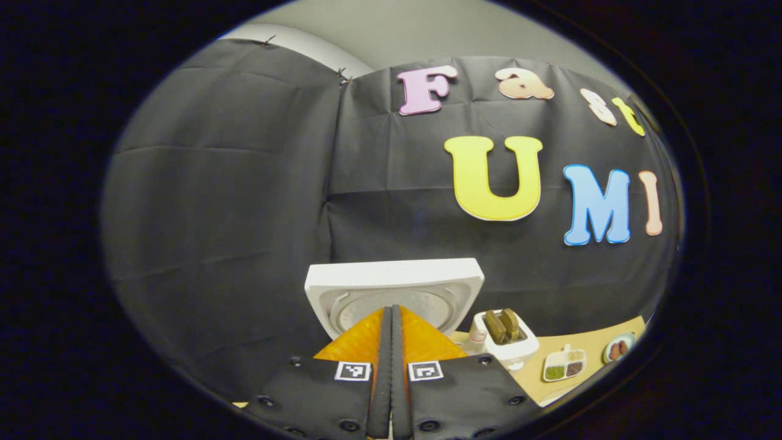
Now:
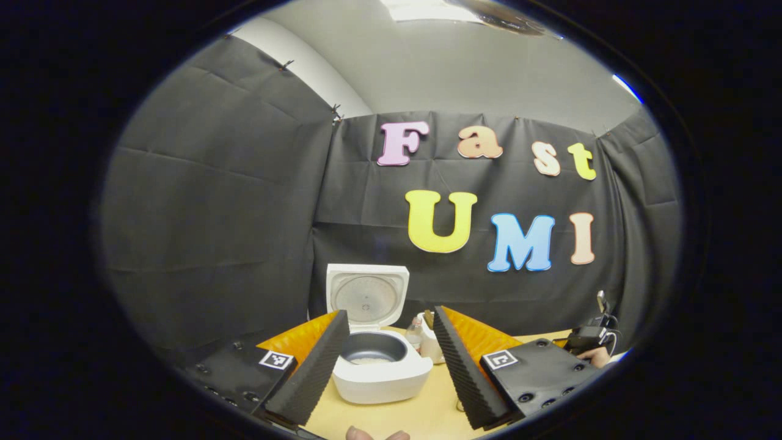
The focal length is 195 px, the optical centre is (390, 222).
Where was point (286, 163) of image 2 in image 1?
[283, 128]
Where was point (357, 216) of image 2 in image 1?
[382, 179]
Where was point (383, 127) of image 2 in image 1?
[400, 76]
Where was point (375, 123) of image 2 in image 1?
[389, 75]
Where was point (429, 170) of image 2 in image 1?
[470, 113]
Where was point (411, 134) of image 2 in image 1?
[436, 79]
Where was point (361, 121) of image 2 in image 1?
[372, 77]
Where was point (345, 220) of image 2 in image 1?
[368, 188]
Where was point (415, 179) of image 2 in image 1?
[453, 125]
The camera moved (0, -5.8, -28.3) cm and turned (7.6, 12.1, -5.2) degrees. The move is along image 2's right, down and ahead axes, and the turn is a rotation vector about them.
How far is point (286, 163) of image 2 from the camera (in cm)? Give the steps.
Same point in image 1: (283, 128)
Lens distortion: too large to triangulate
Depth by eye ≈ 87.6 cm
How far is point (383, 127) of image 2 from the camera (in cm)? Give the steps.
Same point in image 1: (400, 76)
Lens distortion: too large to triangulate
Depth by eye ≈ 115.3 cm
